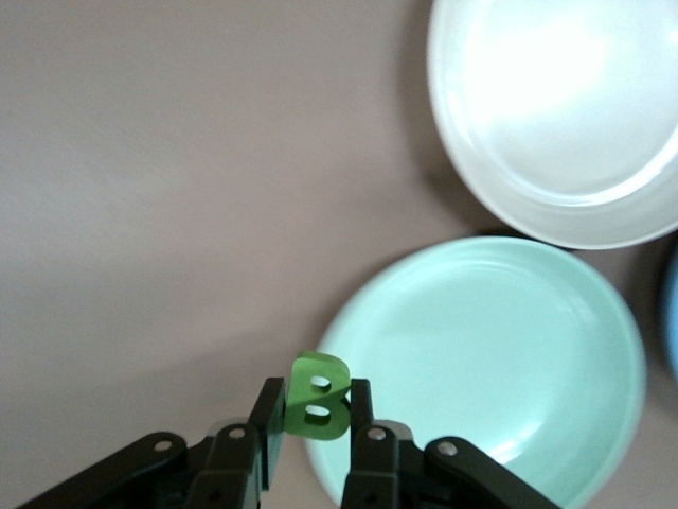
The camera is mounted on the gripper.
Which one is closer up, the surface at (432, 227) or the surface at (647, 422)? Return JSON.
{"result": "surface at (432, 227)"}

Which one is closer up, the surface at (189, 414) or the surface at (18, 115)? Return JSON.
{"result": "surface at (18, 115)"}

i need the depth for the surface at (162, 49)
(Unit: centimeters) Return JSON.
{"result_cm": 20.8}

